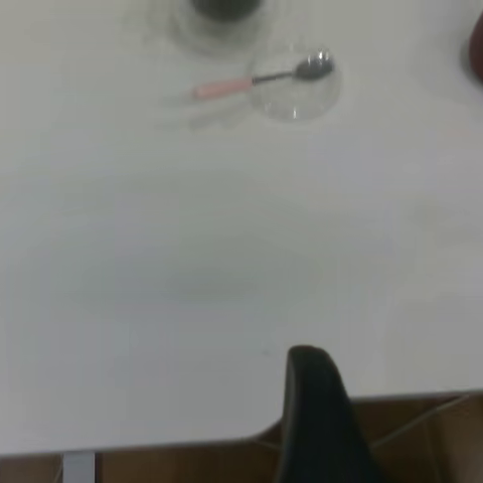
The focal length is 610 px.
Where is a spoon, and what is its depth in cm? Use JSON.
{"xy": [316, 65], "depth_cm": 57.0}
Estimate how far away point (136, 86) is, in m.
0.576
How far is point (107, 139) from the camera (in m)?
0.554
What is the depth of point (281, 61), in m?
0.578
